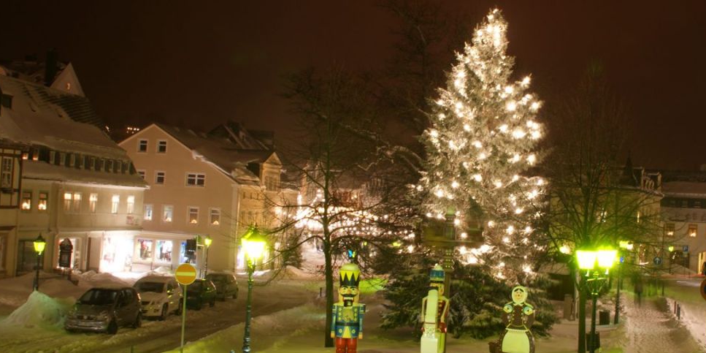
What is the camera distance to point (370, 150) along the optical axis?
3042cm

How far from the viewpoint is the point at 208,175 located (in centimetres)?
5762

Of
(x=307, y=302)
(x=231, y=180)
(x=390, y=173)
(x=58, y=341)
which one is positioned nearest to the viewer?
(x=58, y=341)

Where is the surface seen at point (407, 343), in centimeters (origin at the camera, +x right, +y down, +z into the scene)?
(186, 575, 2654)

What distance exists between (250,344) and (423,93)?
483 inches

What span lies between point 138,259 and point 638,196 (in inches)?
1501

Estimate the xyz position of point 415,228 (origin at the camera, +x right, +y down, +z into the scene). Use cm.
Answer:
(215, 177, 2644)

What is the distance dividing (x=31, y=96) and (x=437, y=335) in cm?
3549

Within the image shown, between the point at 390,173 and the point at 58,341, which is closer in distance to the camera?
the point at 58,341

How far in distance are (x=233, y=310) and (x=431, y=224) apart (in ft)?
53.8

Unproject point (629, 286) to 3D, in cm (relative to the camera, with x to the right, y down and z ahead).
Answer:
(2184, 870, 5954)

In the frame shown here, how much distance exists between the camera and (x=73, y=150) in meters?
47.3

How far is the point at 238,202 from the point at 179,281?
37.9 meters

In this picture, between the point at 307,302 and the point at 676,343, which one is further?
the point at 307,302

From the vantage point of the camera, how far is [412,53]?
105 ft

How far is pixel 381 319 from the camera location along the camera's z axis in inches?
1180

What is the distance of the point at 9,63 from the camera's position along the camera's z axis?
2532 inches

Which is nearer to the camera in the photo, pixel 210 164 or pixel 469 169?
pixel 469 169

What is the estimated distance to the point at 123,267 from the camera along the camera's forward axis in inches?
2091

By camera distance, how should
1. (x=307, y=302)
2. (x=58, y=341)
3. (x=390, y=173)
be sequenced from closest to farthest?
(x=58, y=341), (x=390, y=173), (x=307, y=302)

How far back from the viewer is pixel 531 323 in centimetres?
2346

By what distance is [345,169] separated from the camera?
27.5m

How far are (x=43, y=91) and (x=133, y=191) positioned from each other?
8.63 metres
